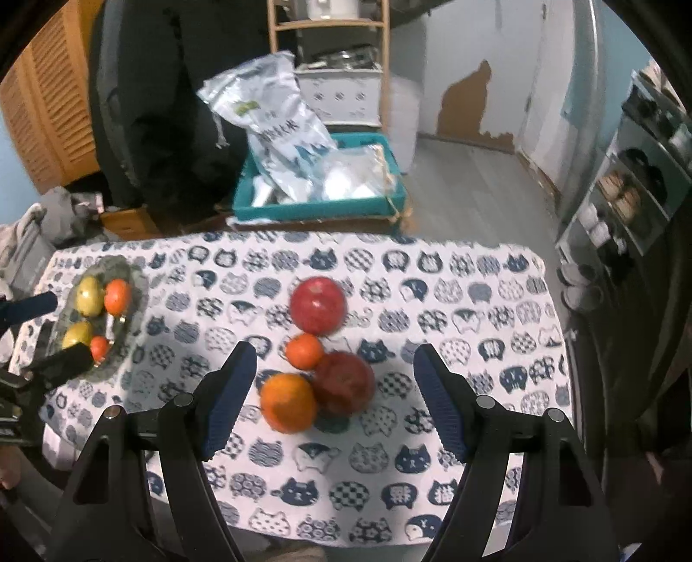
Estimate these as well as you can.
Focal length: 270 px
> How much is the distance from the dark red apple near (318, 301) to the orange near (286, 399)? Use millimetres. Number only.
112
> What distance is the dark red apple near (318, 301) from the camera at? Use millimetres. Number only.
294
> Give your best guess for how wide the dark red apple near (318, 301) is. Use millimetres. Number only.
65
> What's the distance to the orange near (286, 399) from the camera position? Use millimetres. Number only.
230
